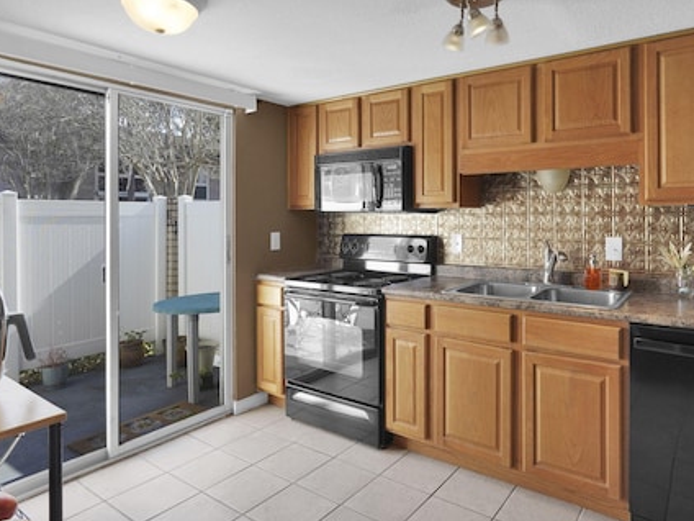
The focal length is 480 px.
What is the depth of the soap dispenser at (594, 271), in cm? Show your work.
Edges: (593, 253), (593, 289)
True size: about 19.4 cm
Apparent size = 289 - 253 = 36 px
Depth = focal length * true size / apparent size = 480 * 19.4 / 36 = 258.7 cm
